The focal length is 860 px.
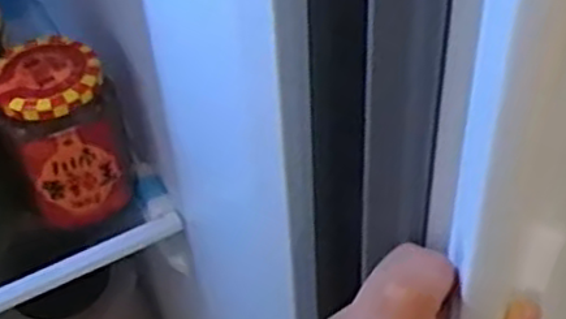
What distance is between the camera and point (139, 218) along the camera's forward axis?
0.57m

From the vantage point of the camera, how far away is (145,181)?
580 mm

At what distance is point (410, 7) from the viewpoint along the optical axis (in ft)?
0.77

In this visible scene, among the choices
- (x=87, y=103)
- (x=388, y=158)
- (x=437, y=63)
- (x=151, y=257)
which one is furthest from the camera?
(x=151, y=257)

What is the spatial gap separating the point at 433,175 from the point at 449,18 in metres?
0.06

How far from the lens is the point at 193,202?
27.46 inches

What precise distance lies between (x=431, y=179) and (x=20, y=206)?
1.231 feet

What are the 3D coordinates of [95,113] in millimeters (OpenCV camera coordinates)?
(-109, -26, 500)

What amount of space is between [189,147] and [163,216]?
0.377 feet

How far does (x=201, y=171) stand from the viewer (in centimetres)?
68.9

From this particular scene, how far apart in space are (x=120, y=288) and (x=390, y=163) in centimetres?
49.0

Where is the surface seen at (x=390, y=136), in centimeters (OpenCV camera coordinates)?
(3.4, -0.7, 26.9)

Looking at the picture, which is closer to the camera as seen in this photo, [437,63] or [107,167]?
[437,63]

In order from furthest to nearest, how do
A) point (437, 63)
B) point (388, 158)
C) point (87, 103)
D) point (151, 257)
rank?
point (151, 257)
point (87, 103)
point (388, 158)
point (437, 63)

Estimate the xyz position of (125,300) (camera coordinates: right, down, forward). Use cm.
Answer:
(-13.6, 12.1, 73.3)

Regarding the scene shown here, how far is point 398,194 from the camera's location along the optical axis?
284mm

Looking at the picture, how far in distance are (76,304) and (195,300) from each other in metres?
0.12

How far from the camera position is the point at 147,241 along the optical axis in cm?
56.3

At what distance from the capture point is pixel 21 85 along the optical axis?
48.8cm

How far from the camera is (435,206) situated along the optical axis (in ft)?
0.92

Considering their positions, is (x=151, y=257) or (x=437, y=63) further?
(x=151, y=257)

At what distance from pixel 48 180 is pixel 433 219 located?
0.971ft

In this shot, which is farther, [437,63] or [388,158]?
[388,158]
